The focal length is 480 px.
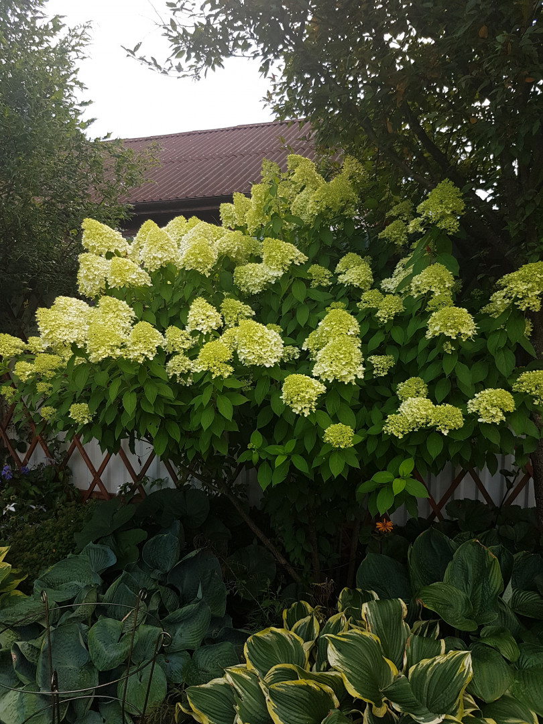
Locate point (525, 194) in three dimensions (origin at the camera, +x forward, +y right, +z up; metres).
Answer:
(1.80, 0.96, 0.63)

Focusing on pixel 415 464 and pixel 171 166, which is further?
pixel 171 166

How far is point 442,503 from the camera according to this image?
8.80 ft

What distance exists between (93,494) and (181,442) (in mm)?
2445

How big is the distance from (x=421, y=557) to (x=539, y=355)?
960 mm

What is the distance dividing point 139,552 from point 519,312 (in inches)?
78.3

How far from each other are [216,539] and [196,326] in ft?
4.74

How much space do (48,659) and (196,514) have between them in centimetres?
92

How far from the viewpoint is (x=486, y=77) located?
1.71 metres

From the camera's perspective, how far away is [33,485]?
12.7 feet

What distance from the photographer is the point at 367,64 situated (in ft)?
6.32

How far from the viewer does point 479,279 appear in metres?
2.09

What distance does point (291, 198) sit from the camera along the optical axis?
7.30ft

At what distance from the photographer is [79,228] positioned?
12.4 feet

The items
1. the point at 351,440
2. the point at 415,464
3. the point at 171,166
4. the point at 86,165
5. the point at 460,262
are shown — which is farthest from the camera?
the point at 171,166

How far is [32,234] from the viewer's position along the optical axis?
356 centimetres

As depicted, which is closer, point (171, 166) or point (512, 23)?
point (512, 23)

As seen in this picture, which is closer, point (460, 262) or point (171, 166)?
point (460, 262)

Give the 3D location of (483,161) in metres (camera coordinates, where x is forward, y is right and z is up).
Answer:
(2.20, 0.97, 0.92)

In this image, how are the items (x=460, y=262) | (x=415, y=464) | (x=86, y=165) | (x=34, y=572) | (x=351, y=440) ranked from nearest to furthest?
(x=351, y=440)
(x=415, y=464)
(x=460, y=262)
(x=34, y=572)
(x=86, y=165)

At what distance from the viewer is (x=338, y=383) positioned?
5.05ft

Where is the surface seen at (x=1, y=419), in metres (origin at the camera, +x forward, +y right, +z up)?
(4.37, -2.47, -0.52)

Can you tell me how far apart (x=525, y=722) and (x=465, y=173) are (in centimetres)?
217
